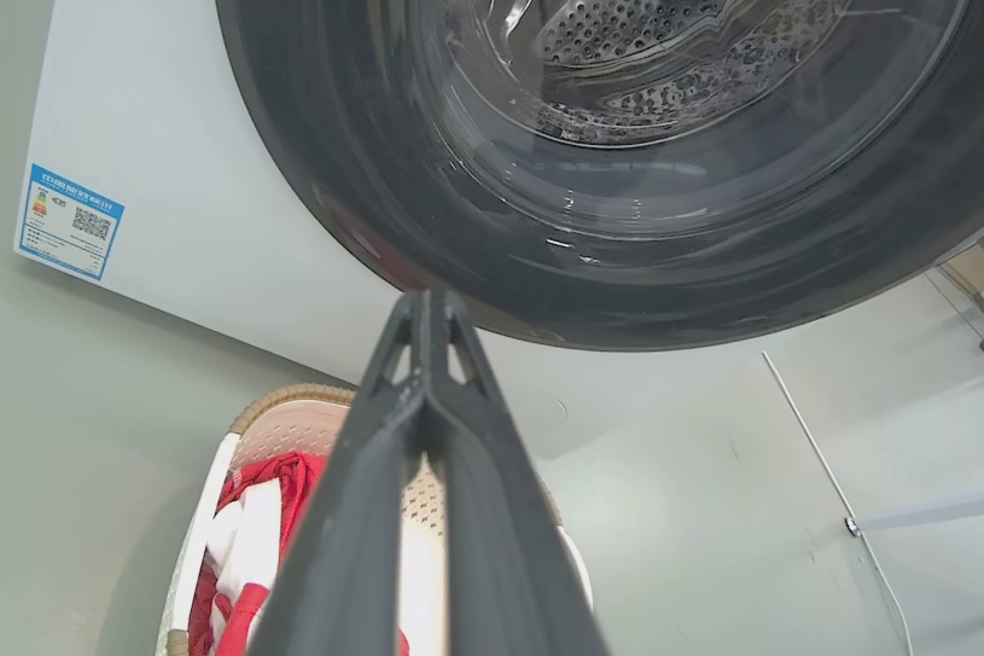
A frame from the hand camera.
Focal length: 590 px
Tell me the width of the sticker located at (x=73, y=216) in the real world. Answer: 3.1 inches.
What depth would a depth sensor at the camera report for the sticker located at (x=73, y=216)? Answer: 19.4 inches.
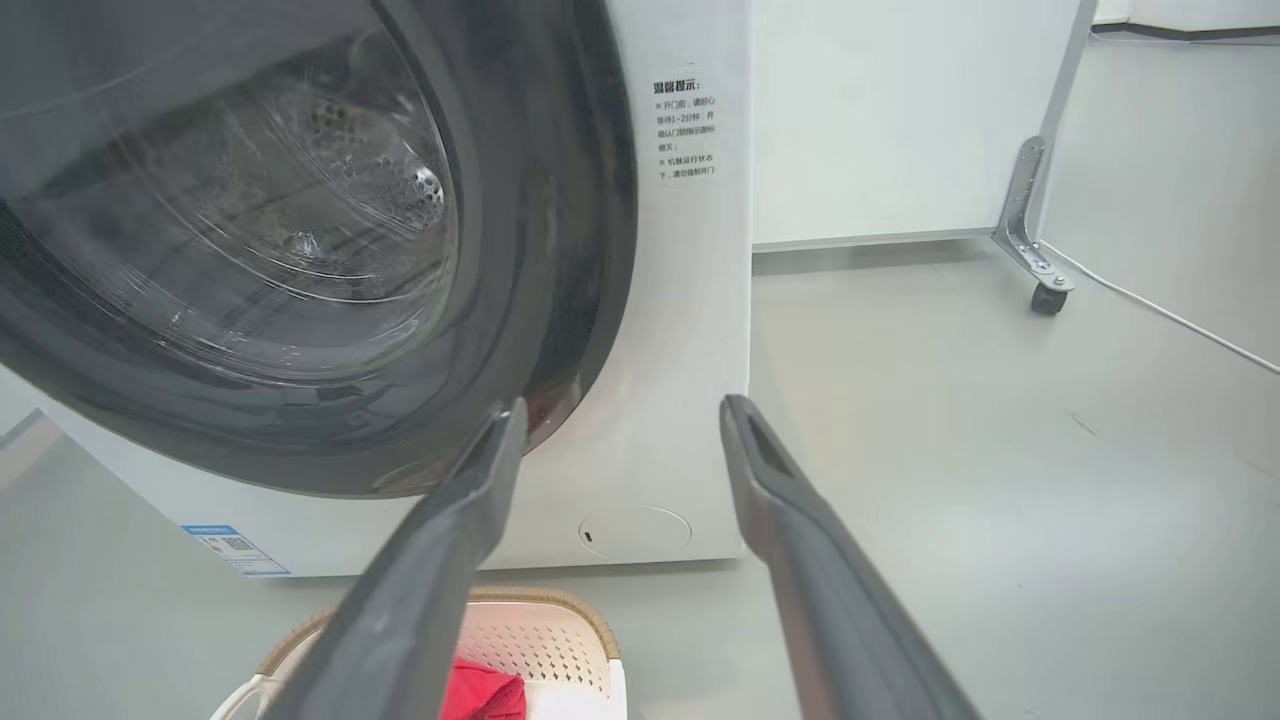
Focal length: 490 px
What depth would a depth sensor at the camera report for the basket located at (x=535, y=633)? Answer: 17.3 inches.
